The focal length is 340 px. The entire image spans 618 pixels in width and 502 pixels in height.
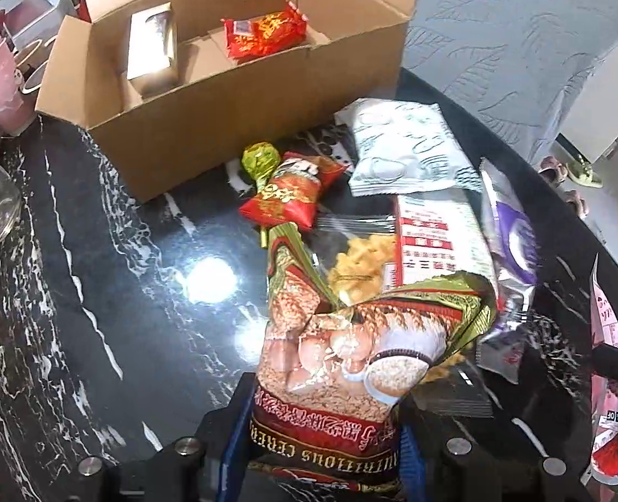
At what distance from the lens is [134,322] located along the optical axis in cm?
19.9

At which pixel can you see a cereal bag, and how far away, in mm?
[348, 357], 76 mm

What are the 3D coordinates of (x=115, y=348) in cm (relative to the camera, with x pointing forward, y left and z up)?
(19.1, 13.1, -6.2)

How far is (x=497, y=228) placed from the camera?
0.551ft

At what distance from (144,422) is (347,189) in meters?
0.207

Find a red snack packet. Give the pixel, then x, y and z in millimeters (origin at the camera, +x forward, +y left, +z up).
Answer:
(266, 30), at (291, 44, 230)

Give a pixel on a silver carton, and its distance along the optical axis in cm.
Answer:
(152,49), 25.8 cm

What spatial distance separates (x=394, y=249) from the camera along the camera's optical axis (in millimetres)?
168

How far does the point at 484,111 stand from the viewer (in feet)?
1.599

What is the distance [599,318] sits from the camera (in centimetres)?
15.0

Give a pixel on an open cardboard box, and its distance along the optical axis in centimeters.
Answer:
(233, 106), 20.1 centimeters

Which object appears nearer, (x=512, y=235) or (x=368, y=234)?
(x=512, y=235)

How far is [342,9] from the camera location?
0.263 metres

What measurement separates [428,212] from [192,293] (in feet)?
0.505

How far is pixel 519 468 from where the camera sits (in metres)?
0.059

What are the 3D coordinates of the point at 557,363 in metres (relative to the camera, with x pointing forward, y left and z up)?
(0.177, -0.174, -0.072)

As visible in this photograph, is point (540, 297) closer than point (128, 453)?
No

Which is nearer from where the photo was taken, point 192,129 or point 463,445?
point 463,445

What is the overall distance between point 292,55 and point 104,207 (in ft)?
0.611

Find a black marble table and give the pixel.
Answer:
(64,275)

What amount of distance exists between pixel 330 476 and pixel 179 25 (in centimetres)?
43.8

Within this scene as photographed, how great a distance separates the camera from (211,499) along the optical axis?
57 mm
